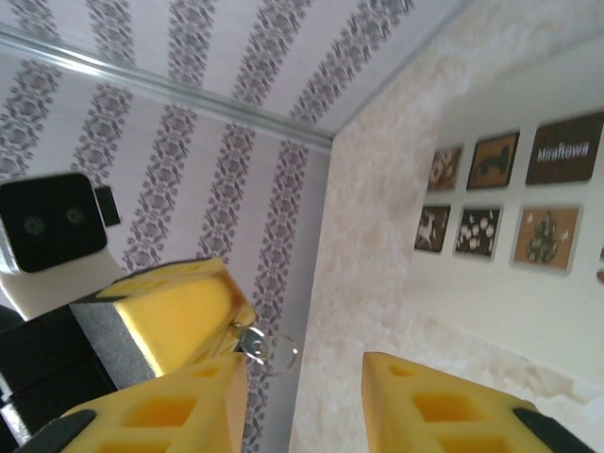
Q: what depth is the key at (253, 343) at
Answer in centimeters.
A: 14
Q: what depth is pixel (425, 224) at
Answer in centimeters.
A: 31
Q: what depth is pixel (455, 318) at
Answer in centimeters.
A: 25
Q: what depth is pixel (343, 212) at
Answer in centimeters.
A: 70
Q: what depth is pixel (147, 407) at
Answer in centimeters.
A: 7
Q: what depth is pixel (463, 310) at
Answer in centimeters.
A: 25
